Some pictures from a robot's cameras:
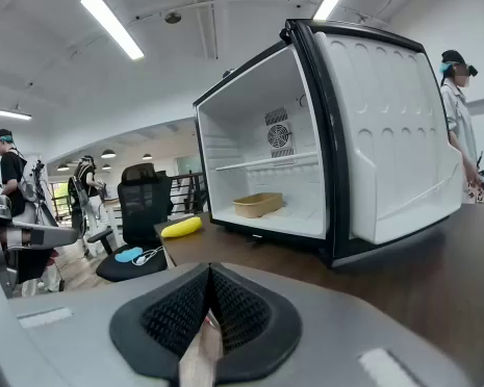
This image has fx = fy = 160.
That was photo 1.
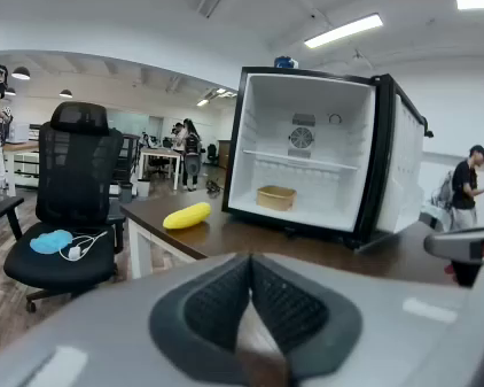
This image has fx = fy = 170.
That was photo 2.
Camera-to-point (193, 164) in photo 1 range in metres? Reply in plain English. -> The camera is separated from point (193, 164) in photo 1 by 4.57 m.
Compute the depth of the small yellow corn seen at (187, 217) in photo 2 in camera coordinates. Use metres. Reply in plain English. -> Along the camera's viewing axis, the small yellow corn seen at (187, 217) in photo 2 is 0.46 m out.
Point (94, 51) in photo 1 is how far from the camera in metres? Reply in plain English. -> The camera's distance to point (94, 51) in photo 1 comes out to 1.54 m.
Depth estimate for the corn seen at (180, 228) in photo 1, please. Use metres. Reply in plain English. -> Measured from the camera, the corn seen at (180, 228) in photo 1 is 0.55 m away.
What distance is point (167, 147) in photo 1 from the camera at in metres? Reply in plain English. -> The distance from the camera to point (167, 147) in photo 1 is 4.27 m.
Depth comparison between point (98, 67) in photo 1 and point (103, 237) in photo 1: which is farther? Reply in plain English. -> From the camera's viewpoint, the farther of point (98, 67) in photo 1 and point (103, 237) in photo 1 is point (98, 67) in photo 1.
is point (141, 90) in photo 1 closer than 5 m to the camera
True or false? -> True.
